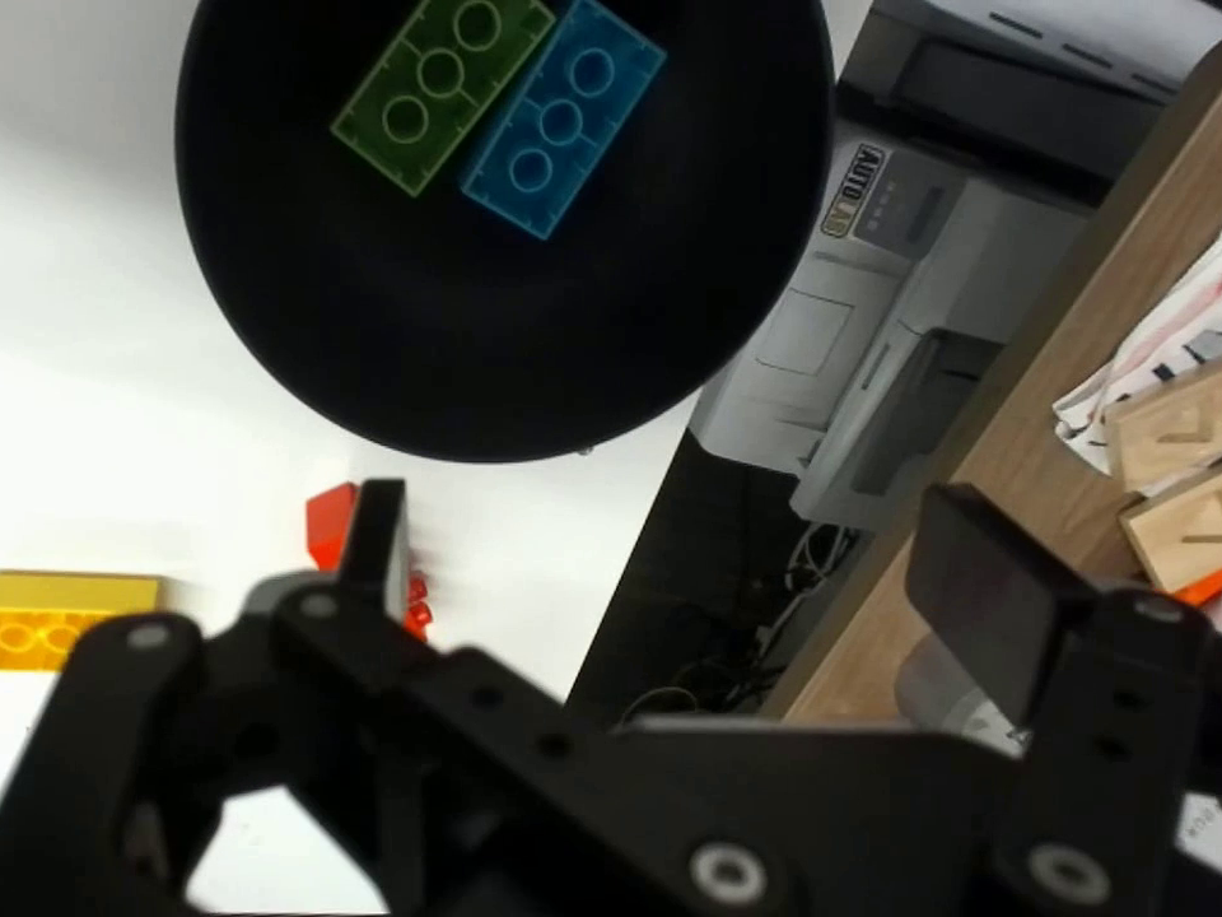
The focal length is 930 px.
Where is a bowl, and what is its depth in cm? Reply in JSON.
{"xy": [509, 343], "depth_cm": 31.4}
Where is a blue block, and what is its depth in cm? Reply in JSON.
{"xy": [567, 120], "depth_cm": 27.4}
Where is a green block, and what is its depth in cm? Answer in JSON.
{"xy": [438, 91], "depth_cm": 26.5}
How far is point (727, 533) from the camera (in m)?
1.50
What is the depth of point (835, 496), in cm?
109.3
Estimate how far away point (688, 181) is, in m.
0.30
